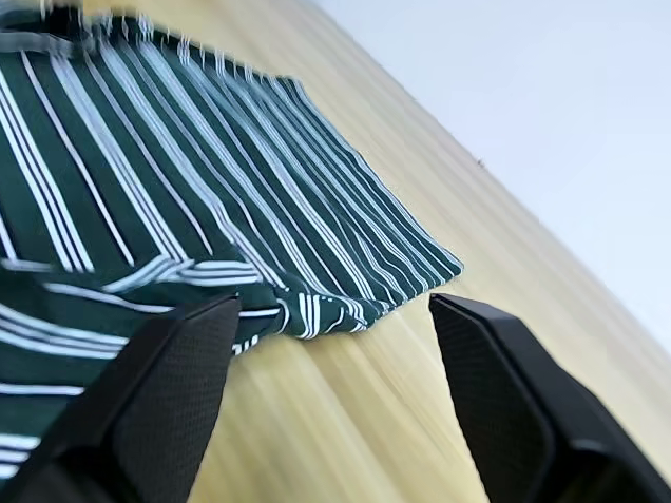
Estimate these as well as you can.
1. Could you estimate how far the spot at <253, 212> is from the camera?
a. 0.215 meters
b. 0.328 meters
a
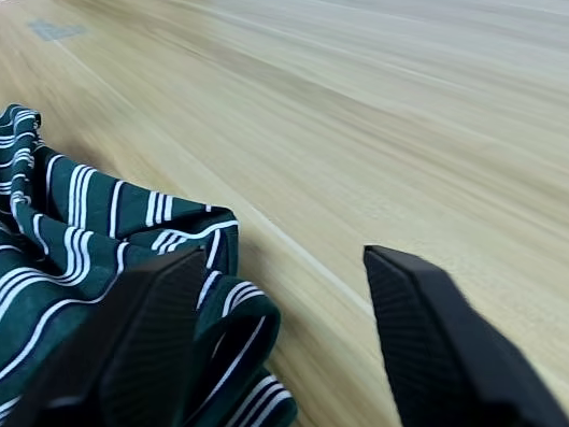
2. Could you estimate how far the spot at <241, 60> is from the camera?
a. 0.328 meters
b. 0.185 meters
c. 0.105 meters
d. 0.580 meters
a
